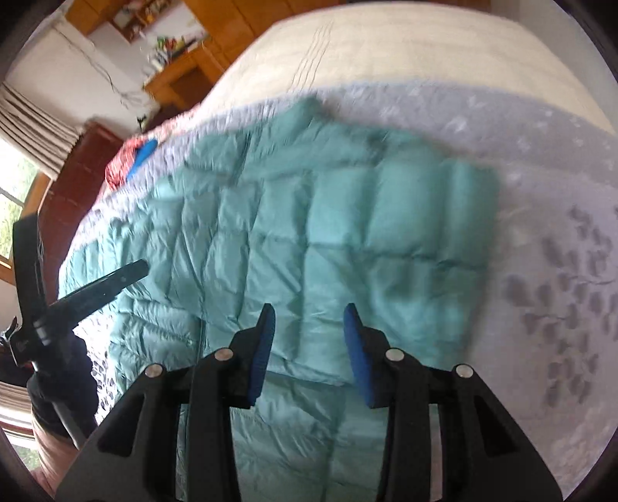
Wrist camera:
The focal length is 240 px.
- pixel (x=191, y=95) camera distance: 194.1 cm
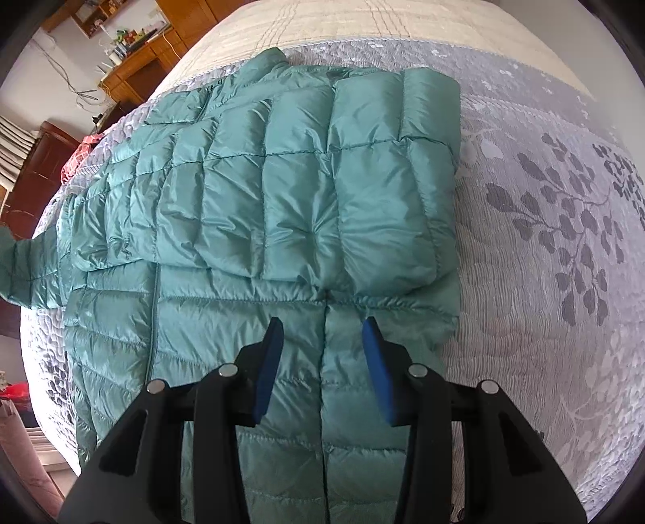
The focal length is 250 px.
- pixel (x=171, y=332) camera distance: 15.2 cm
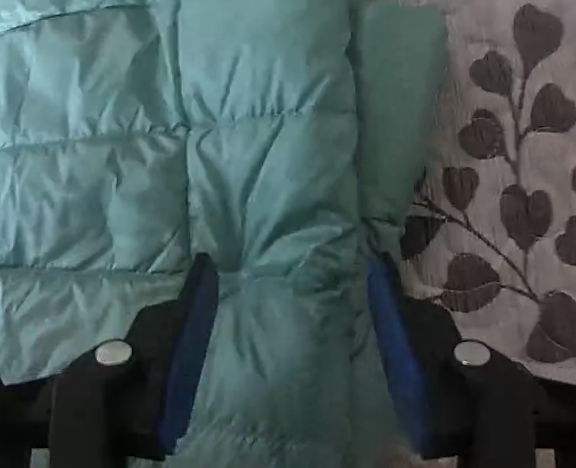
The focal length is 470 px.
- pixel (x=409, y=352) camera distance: 8.6 cm
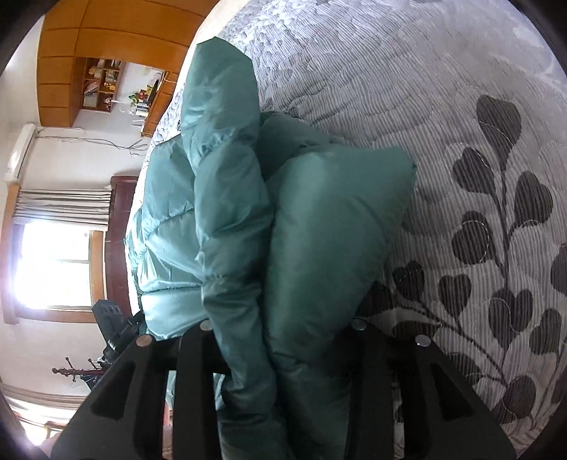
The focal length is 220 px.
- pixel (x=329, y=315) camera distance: 7.4 cm
